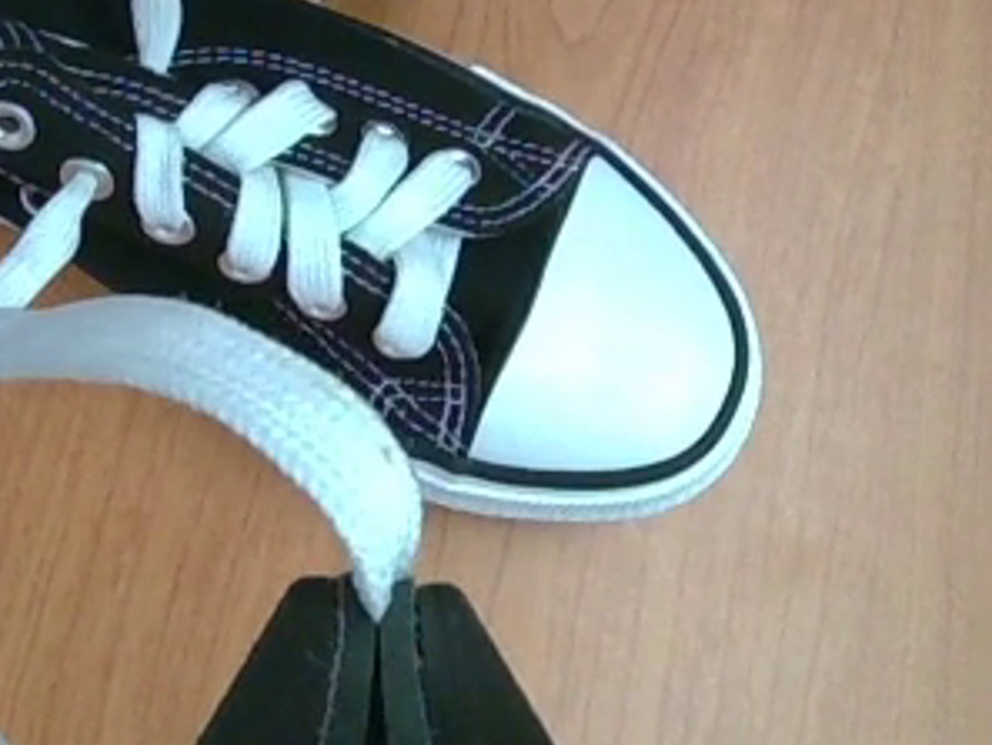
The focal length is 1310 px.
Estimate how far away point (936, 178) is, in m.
0.331
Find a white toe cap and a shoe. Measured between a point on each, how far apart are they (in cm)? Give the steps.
White toe cap: at (622, 369), depth ≈ 25.5 cm
Shoe: at (295, 168), depth ≈ 24.2 cm
Gap in the image plane ≈ 7.4 cm
Depth gap = 25.5 - 24.2 = 1.3 cm
Straight-line distance = sqrt(gap in the image plane^2 + depth gap^2) = sqrt(7.4^2 + 1.3^2) = 7.5 cm
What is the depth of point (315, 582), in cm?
9.1
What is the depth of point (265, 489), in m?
0.281
